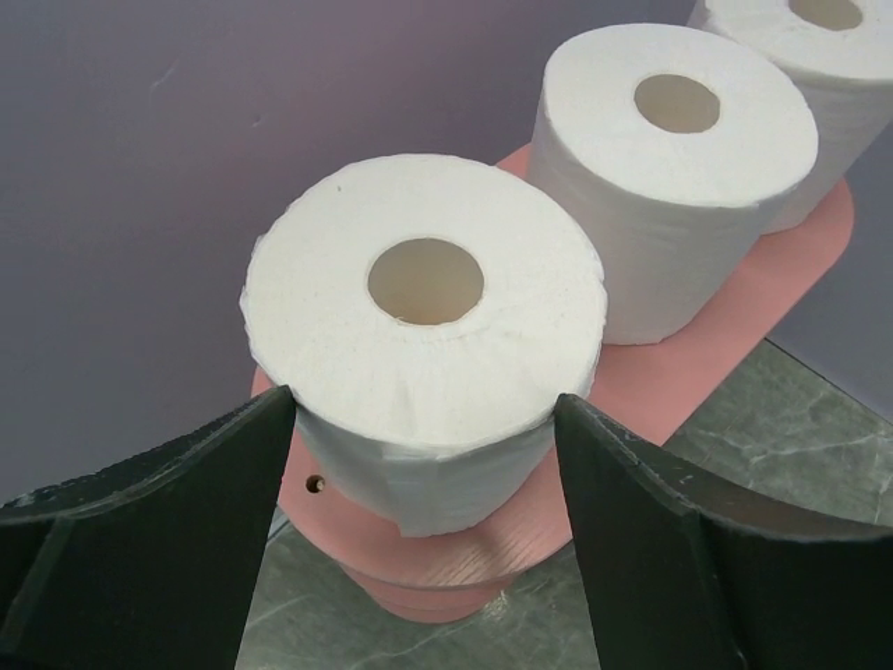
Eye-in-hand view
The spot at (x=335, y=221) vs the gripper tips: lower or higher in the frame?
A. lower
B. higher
B
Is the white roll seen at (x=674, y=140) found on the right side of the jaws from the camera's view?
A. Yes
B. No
A
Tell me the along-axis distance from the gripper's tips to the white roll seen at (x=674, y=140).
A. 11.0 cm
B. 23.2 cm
A
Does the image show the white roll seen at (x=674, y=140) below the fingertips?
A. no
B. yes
A
